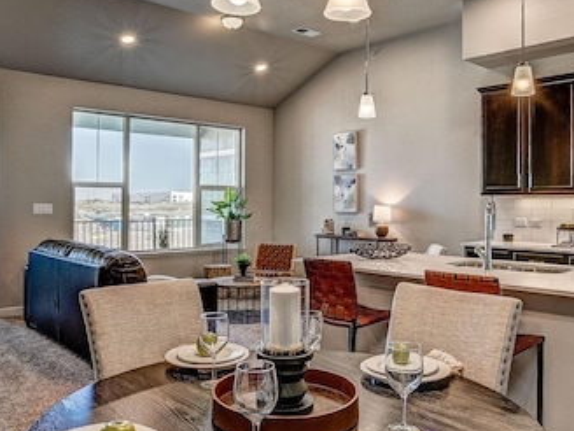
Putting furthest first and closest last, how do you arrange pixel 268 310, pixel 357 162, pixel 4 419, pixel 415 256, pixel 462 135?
1. pixel 357 162
2. pixel 462 135
3. pixel 415 256
4. pixel 4 419
5. pixel 268 310

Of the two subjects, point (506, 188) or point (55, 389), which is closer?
point (55, 389)

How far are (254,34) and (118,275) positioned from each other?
3.94 m

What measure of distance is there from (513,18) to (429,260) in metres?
2.61

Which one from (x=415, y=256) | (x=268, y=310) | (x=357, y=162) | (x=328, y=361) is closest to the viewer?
(x=268, y=310)

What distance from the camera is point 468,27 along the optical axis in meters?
5.21

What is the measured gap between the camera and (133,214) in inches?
291

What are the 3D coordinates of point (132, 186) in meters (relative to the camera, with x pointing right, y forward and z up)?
(-2.07, 7.38, 0.39)

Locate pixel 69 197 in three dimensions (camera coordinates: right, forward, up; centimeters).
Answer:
(-262, 665, 22)

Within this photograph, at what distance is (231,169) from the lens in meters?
8.43

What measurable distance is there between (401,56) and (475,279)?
4667 millimetres

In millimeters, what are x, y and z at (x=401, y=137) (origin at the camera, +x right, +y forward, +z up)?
(1420, 6648, 961)

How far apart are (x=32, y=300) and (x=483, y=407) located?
5142 mm

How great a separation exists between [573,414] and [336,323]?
1295 millimetres

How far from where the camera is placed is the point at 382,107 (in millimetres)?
6850

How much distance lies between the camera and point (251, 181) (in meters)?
8.47

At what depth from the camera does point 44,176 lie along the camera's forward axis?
6.45 m

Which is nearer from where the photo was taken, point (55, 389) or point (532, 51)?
point (55, 389)

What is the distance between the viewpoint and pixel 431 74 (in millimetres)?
6281

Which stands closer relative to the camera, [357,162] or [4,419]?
[4,419]

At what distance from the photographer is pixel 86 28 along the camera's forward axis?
602cm

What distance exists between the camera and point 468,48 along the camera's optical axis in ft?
17.0

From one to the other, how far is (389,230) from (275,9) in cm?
292
